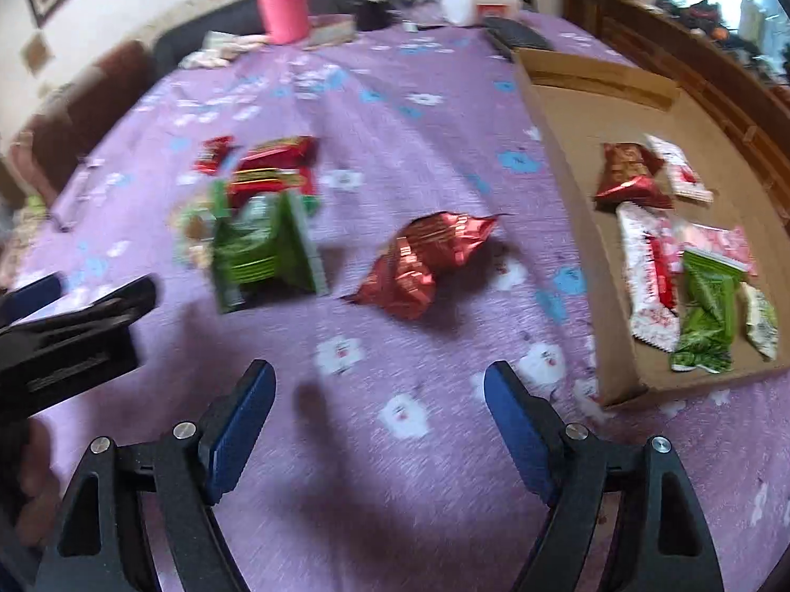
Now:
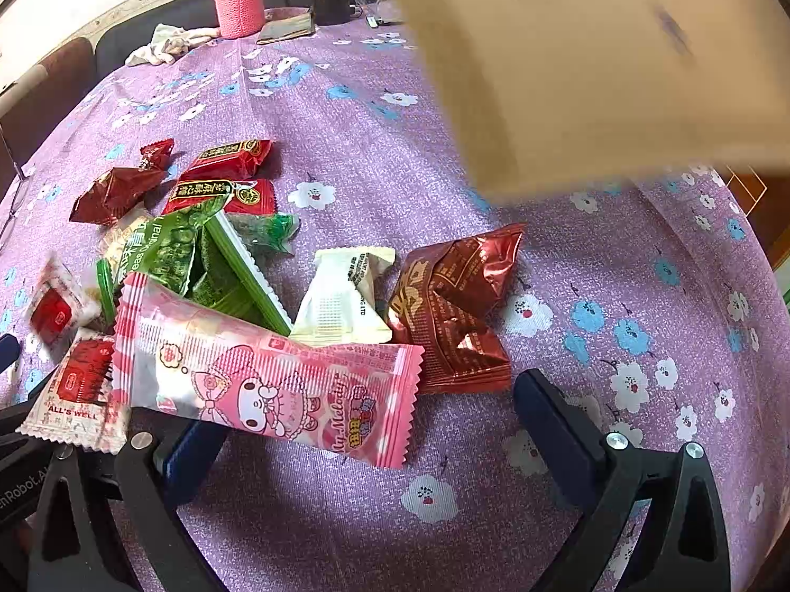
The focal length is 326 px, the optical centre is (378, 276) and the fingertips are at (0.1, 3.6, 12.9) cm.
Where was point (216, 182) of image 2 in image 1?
[266, 170]
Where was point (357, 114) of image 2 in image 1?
[384, 114]
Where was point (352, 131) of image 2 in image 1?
[380, 129]
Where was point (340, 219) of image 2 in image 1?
[363, 198]
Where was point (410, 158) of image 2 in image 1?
[423, 150]
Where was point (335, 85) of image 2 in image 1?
[367, 90]
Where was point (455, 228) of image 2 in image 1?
[452, 204]
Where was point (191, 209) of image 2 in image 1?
[253, 190]
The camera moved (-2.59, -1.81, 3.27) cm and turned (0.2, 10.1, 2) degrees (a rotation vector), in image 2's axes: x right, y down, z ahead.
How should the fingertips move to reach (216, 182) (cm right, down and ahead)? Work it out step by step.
Match in image 1: (266, 170)
Lens distortion: too large to triangulate
Depth by eye ≈ 15.2 cm
Right of the camera ≈ -8.6 cm
Down from the camera ≈ -5.0 cm
From the fingertips = (right, down, depth) - fingertips = (-8.6, -5.0, 15.2) - (0.1, 3.6, 12.9) = (-8.7, -8.6, 2.3) cm
Between the fingers? no
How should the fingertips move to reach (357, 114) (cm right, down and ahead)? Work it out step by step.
Match in image 1: (384, 114)
Lens distortion: small
With the camera's turn undone = (384, 114) rotated by (-0.2, -10.1, -2) degrees = (320, 114)
Disparity in x = 320 - 357 = -37 px
Pixels from centre = 320 - 378 = -58 px
Depth = (focal length * move right - pixels from centre * move ahead) / disparity = (326 * (-2.59) - (-58) * 3.27) / (-37) = (-844.34 - (-189.66)) / (-37) = -654.68 / (-37) = 17.7 cm
Right of the camera ≈ -1.3 cm
Down from the camera ≈ -9.7 cm
From the fingertips = (right, down, depth) - fingertips = (-1.3, -9.7, 17.7) - (0.1, 3.6, 12.9) = (-1.4, -13.3, 4.8) cm
Between the fingers? no
